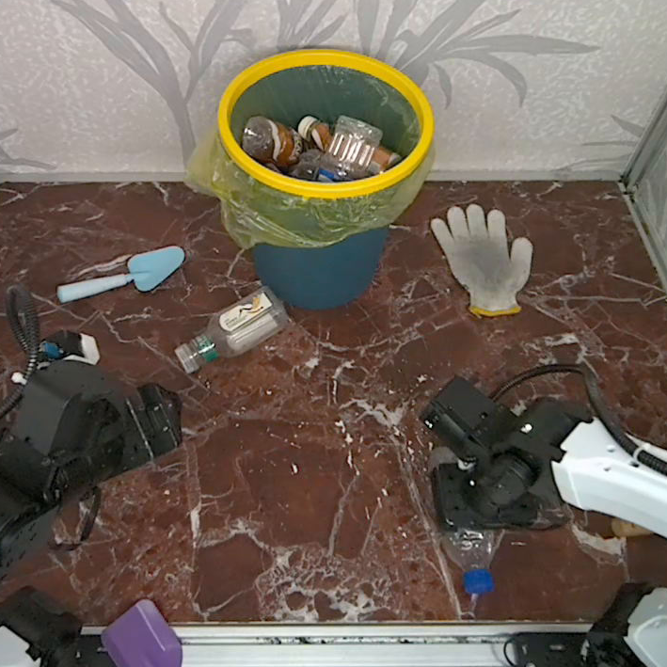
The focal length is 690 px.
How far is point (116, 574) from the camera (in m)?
0.82
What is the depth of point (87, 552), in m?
0.84
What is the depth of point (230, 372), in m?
1.00
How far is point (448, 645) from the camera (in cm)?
78.1
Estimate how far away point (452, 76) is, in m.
1.13
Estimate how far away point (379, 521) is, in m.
0.86
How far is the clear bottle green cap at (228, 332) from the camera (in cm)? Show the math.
Actual span ≈ 17.1 cm
Edge pixels: (181, 371), (274, 292)
Span in the image = √((274 − 181)² + (371 − 292)²) = 122 px
Distance from the camera = focal length × actual span / span in the image = 690 × 17.1 / 122 = 96.7 cm
